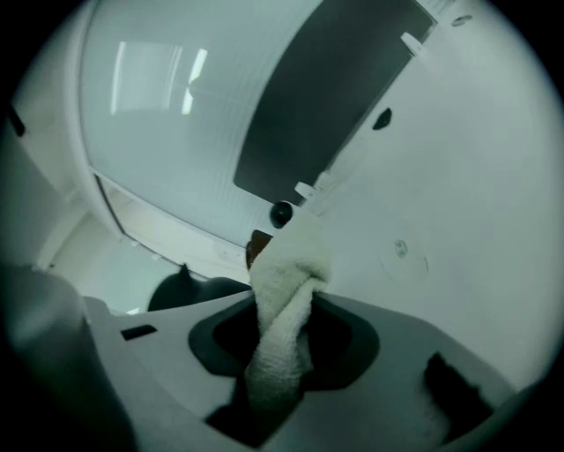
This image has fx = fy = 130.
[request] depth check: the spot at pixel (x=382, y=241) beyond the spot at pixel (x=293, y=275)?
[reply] Yes.
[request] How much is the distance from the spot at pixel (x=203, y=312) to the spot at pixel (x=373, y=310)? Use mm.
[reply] 96 mm.
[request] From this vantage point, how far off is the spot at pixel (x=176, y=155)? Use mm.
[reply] 407 mm.
